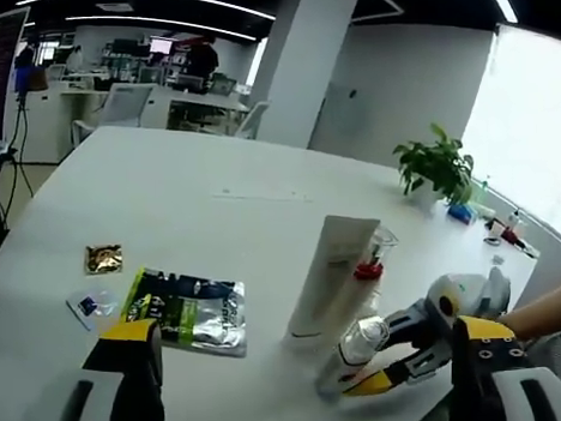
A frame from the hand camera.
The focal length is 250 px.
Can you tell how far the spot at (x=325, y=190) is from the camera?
33.1 in
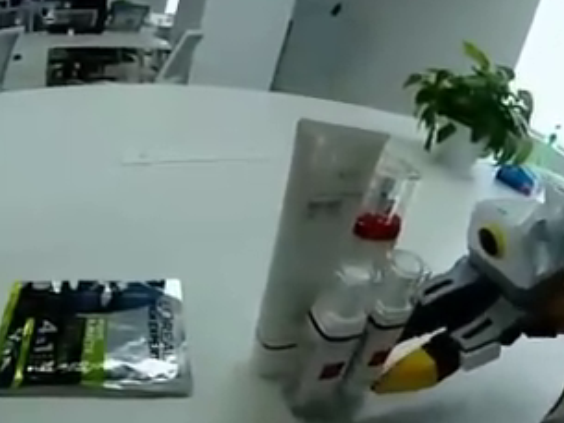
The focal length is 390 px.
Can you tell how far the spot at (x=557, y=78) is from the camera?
77.1 in
